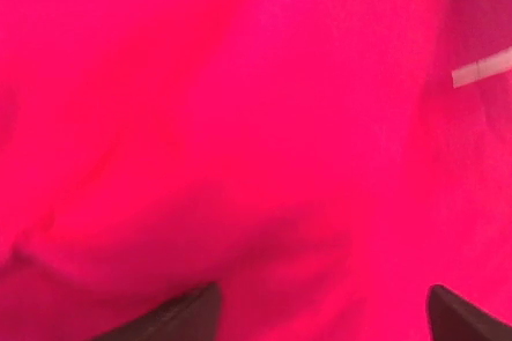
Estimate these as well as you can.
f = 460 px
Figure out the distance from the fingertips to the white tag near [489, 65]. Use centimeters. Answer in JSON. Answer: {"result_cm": 11.8}
